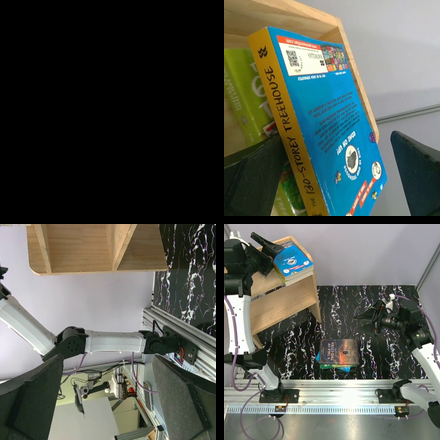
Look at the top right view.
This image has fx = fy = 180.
Operator: Where along the depth axis is the green book located at 239,94, counting from the camera (inches)? Number only.
Robot: 5.4
Operator: Where along the depth axis is point 241,206, counting from the camera (inches)? Number only.
Robot: 3.1
Operator: Where along the depth axis is point 398,138, counting from the camera (inches)? Number only.
Robot: 5.0
Operator: Where along the depth axis is point 298,109, counting from the camera (inches)? Number only.
Robot: 4.9
Operator: Where along the depth axis is point 410,171, counting from the camera (inches)? Number only.
Robot: 4.1
